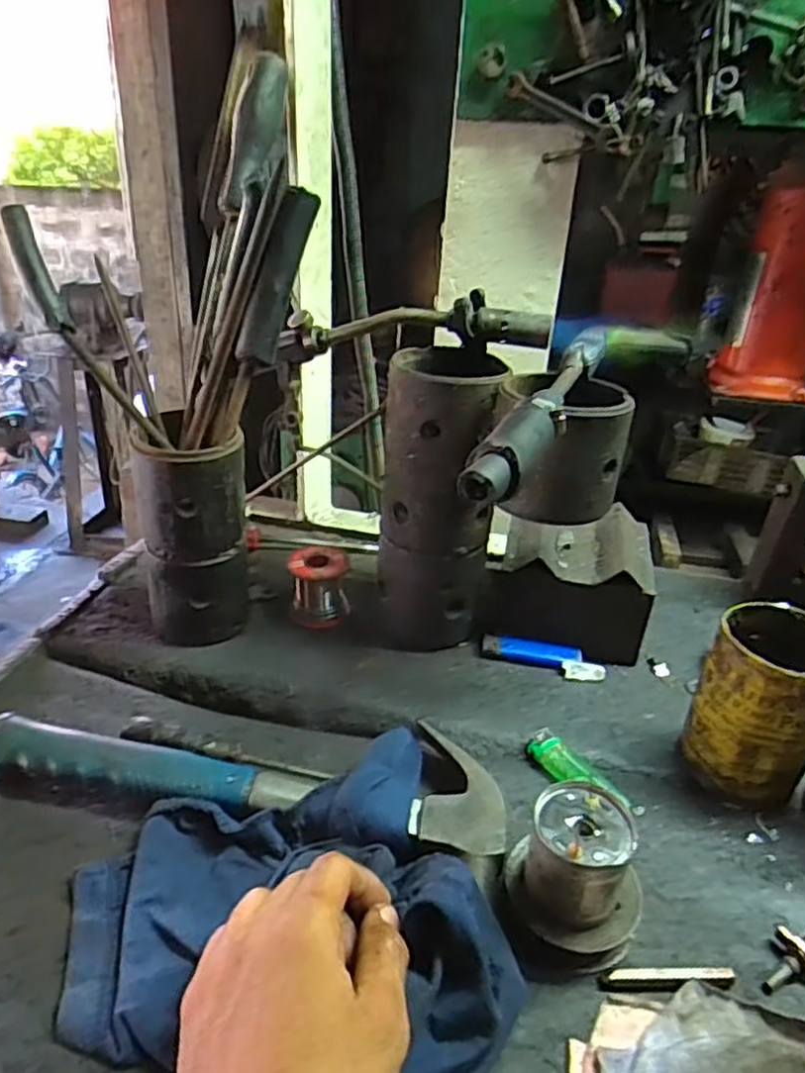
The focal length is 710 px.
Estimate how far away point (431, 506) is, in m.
0.518
